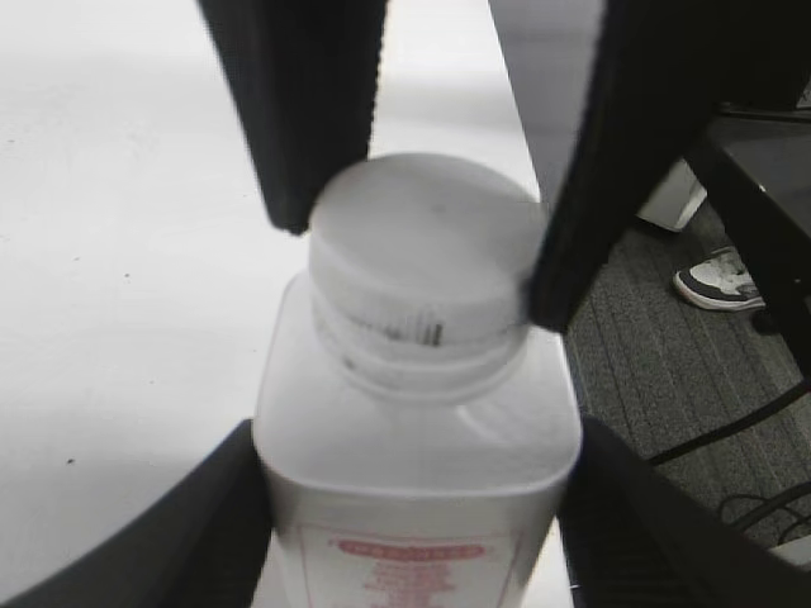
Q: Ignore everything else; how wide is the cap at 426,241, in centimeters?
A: about 3cm
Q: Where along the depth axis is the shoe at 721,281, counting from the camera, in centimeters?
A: about 122cm
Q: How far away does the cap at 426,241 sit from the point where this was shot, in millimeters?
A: about 95mm
